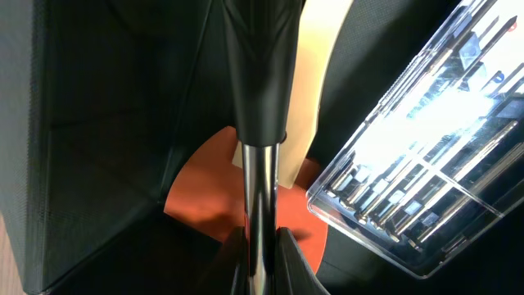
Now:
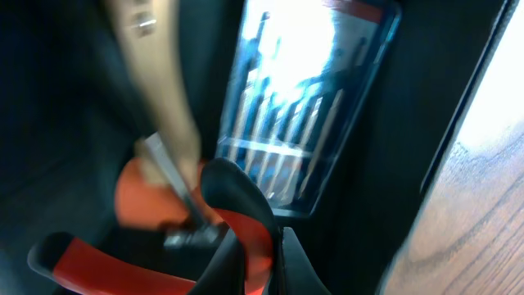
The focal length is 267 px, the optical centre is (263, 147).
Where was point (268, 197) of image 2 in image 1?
[381, 231]
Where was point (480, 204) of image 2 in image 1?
out of view
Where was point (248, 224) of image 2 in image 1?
moved
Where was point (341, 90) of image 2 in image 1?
out of view
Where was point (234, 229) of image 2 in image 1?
on the gripper
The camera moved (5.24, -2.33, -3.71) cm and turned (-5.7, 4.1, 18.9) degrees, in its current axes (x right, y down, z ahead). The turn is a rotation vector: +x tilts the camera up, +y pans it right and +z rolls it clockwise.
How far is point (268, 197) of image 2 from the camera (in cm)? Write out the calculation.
Match in image 1: (381, 231)
Lens distortion: small
Without the rotation = (381, 231) rotated by (5.7, -4.1, -18.9) degrees = (373, 164)
Shift in x = 373 − 268 = 105 px
Pixels from centre = 373 − 263 = 110 px
Depth = (focal length × move right − pixels from centre × move ahead) ÷ shift = (267 × 5.24 − 110 × (-3.71)) ÷ 105 = (1399.08 − (-408.1)) ÷ 105 = 1807.18 ÷ 105 = 17.2 cm
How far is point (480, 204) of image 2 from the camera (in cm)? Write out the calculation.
Match in image 1: out of view, so can't triangulate
Depth ≈ 18.4 cm
